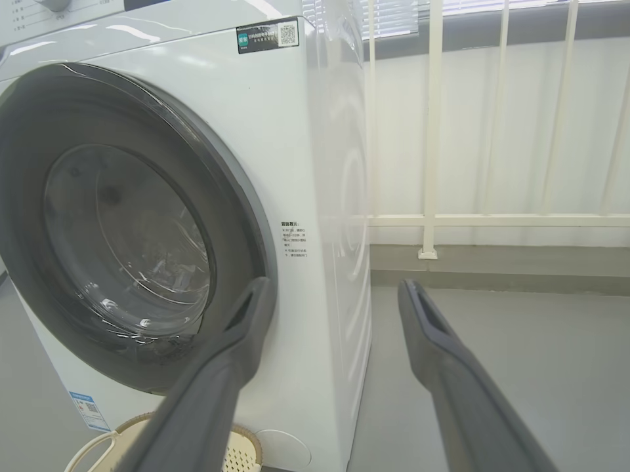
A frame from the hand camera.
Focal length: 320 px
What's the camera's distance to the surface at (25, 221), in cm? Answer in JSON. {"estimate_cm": 49}
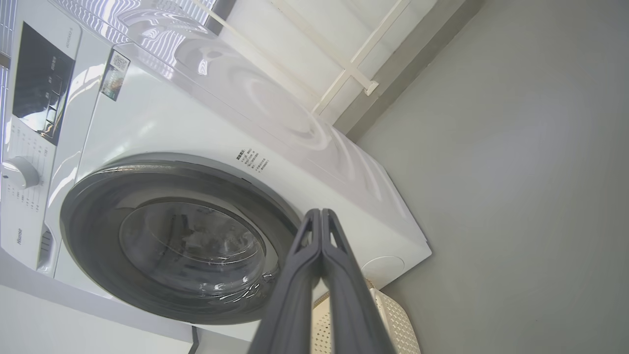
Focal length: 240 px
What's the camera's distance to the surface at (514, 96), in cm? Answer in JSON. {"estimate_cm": 59}
